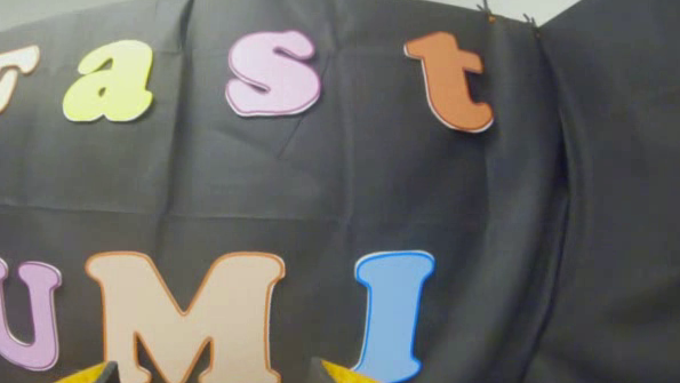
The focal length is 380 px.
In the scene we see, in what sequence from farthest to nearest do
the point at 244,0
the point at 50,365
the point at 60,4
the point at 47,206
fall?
the point at 60,4
the point at 244,0
the point at 47,206
the point at 50,365

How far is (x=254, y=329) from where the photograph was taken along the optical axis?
624 mm

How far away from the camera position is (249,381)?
588 millimetres

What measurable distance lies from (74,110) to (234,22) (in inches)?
20.62

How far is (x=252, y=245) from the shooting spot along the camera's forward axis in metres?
0.689

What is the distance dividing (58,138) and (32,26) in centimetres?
61.9

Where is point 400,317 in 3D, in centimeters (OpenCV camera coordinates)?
(13.7, 27.8, 70.5)

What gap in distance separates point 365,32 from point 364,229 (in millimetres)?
637

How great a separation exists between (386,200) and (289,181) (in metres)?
0.214

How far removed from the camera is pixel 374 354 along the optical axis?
0.665 m

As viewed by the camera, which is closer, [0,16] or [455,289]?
[455,289]

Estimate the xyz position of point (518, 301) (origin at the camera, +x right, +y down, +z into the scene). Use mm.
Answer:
(444, 268, 768)

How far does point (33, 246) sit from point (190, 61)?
2.139 feet

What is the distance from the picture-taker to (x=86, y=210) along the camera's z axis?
65.2cm

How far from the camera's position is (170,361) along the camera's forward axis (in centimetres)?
55.7

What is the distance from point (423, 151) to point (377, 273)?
0.342 metres

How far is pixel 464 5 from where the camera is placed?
4.883 feet

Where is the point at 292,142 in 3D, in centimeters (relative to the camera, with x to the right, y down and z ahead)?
(-10.1, -12.1, 79.2)

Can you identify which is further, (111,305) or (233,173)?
(233,173)

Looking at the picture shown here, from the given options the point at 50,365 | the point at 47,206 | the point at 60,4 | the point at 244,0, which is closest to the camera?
the point at 50,365

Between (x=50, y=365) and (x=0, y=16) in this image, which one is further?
(x=0, y=16)

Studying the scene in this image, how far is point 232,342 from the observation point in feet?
1.980

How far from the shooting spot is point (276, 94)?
834 millimetres
